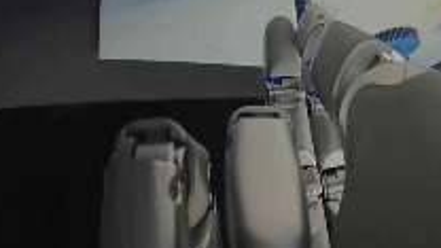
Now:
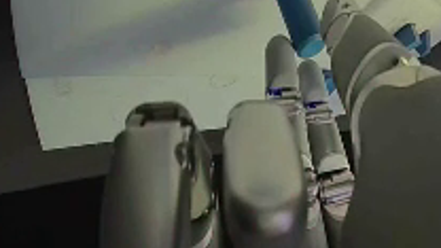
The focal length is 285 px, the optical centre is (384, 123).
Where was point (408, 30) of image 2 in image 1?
out of view
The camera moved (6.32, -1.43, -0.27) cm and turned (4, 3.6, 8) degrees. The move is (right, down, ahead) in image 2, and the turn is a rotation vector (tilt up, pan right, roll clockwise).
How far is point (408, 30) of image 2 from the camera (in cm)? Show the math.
In image 1: out of view, so can't triangulate
Depth ~ 26.5 cm
